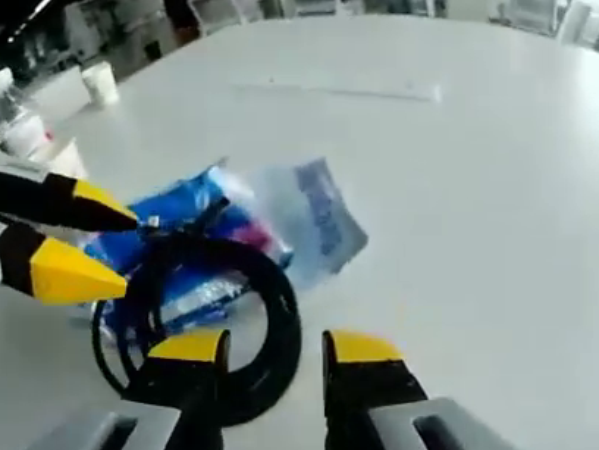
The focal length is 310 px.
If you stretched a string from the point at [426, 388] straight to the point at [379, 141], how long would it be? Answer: 8.6 in
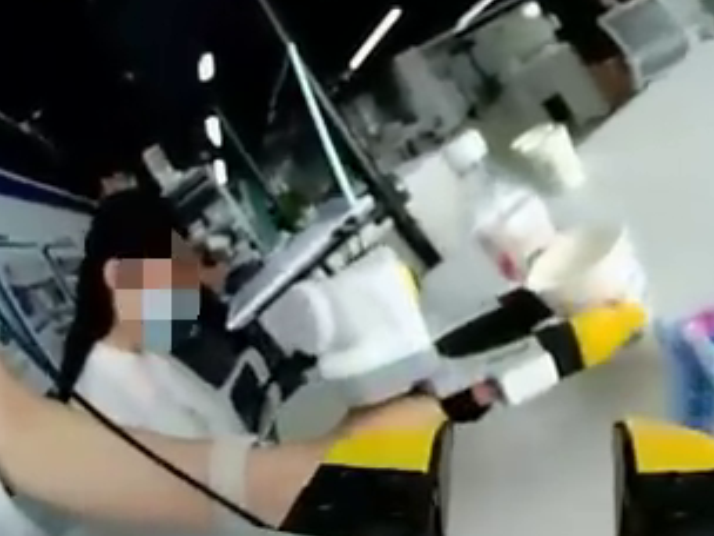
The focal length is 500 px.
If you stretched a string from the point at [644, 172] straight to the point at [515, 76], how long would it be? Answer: 170.8 in
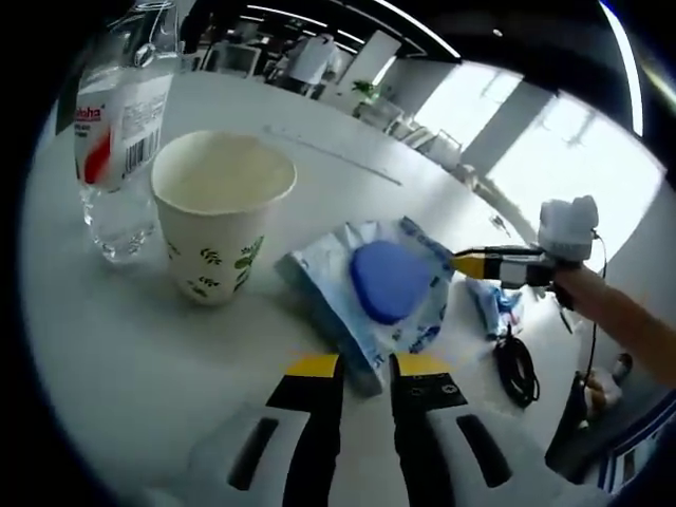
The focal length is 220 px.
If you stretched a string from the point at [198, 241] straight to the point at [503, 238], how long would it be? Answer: 39.2 in
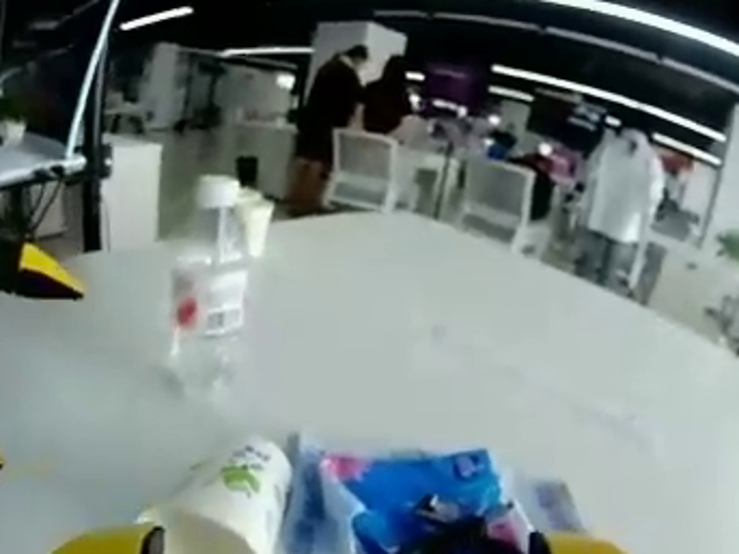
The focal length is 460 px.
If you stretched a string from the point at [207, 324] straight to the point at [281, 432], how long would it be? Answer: 4.0 in
